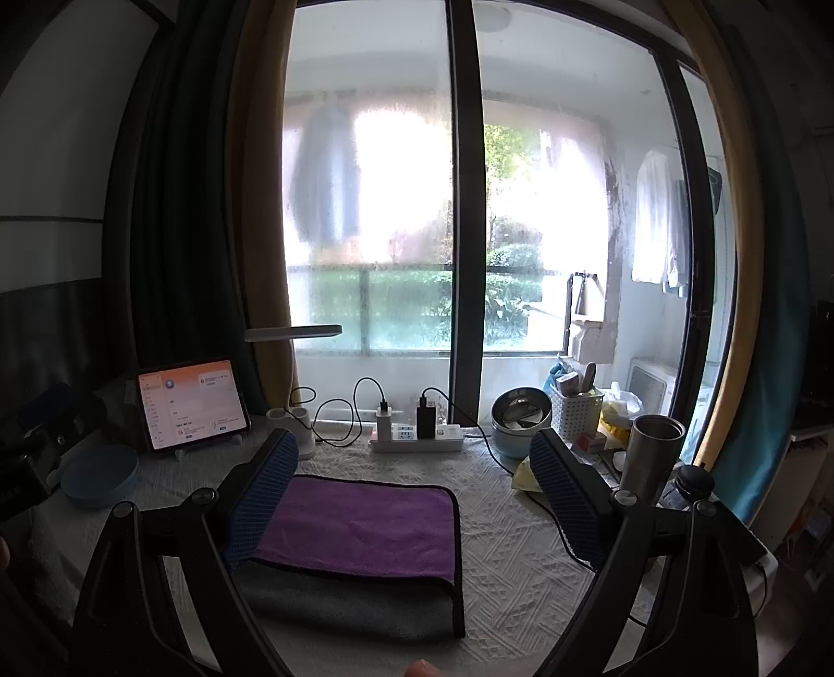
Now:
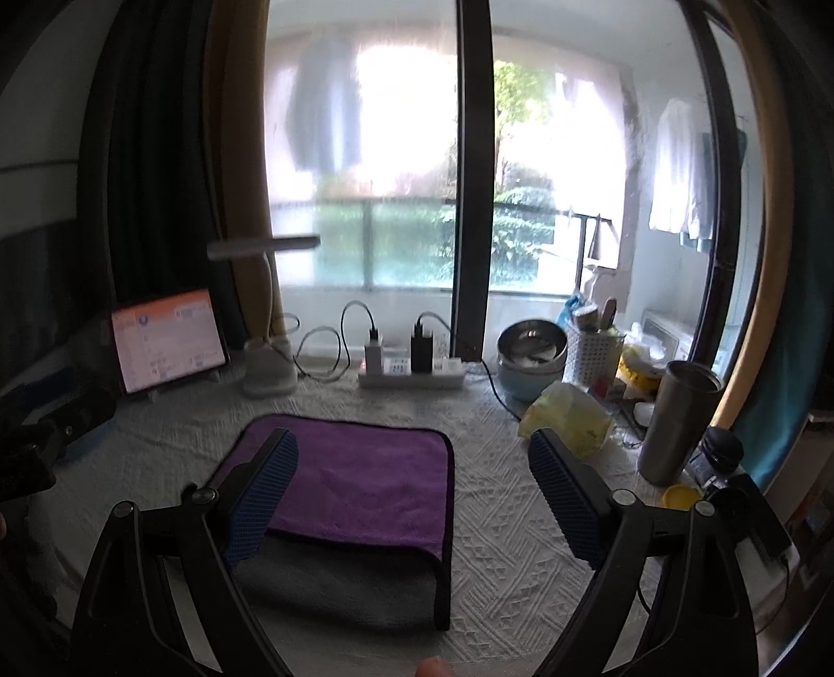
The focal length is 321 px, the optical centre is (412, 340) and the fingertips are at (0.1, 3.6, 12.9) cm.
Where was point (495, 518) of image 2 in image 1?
[495, 554]
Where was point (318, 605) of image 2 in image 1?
[357, 625]
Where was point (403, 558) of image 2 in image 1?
[423, 586]
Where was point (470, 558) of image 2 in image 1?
[477, 584]
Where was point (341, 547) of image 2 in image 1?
[370, 580]
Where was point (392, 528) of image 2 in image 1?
[412, 565]
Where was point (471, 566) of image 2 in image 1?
[478, 591]
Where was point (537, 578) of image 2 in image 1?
[532, 596]
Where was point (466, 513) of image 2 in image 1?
[471, 551]
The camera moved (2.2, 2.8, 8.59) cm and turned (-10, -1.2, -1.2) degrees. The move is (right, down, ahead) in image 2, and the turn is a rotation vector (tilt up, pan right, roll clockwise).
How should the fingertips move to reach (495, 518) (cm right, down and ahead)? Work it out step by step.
In image 1: (495, 554)
Lens distortion: too large to triangulate
Depth ≈ 30.3 cm
Right of the camera ≈ 9.1 cm
Down from the camera ≈ 19.6 cm
Offset = (right, down, depth) - fingertips = (9.1, 19.6, 30.3) - (0.1, 3.6, 12.9) = (9.0, 16.0, 17.4) cm
Between the fingers? no
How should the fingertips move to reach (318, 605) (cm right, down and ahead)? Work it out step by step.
In image 1: (357, 625)
Lens distortion: too large to triangulate
Depth ≈ 19.5 cm
Right of the camera ≈ -8.0 cm
Down from the camera ≈ 22.7 cm
Offset = (right, down, depth) - fingertips = (-8.0, 22.7, 19.5) - (0.1, 3.6, 12.9) = (-8.1, 19.1, 6.6) cm
Between the fingers? no
